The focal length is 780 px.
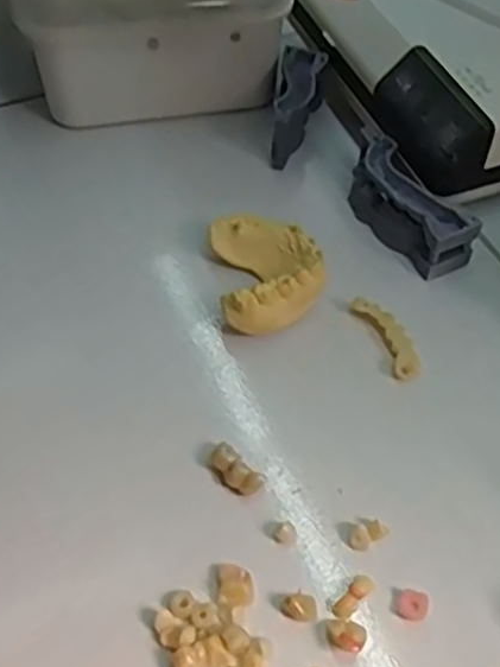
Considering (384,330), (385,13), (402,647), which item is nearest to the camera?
(402,647)

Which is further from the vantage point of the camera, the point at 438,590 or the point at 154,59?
the point at 154,59

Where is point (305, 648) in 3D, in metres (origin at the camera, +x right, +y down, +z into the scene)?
(0.021, 0.118, 0.301)

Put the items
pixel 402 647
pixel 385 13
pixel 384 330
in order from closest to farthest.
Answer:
pixel 402 647, pixel 384 330, pixel 385 13

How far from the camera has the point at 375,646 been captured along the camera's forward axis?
30.1cm

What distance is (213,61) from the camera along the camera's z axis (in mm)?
449

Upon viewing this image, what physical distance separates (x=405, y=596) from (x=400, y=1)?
12.56 inches

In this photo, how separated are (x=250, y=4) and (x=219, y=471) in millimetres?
261

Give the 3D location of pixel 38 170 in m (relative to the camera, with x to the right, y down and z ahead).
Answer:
(-0.134, -0.104, 0.491)

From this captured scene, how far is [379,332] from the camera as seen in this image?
38.3 centimetres

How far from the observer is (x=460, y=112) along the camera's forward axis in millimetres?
389

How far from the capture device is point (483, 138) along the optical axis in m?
0.383

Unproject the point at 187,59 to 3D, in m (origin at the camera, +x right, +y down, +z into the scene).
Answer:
(-0.037, -0.160, 0.446)

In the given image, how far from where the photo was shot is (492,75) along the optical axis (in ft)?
1.330

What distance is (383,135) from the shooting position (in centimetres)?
42.5

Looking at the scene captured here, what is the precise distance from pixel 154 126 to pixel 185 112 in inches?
0.84

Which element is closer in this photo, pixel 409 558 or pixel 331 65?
pixel 409 558

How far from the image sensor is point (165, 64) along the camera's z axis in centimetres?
44.5

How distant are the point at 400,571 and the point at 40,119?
0.334 metres

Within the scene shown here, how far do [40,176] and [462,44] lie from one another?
0.881 feet

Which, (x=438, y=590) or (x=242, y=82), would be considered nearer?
(x=438, y=590)

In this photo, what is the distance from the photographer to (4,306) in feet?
1.857

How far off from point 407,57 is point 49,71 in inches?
7.94
